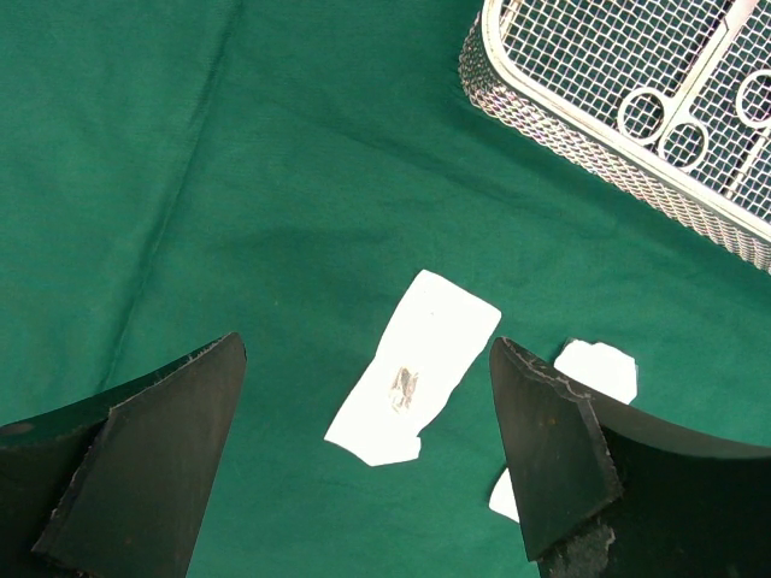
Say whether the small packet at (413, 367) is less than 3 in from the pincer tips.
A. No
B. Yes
A
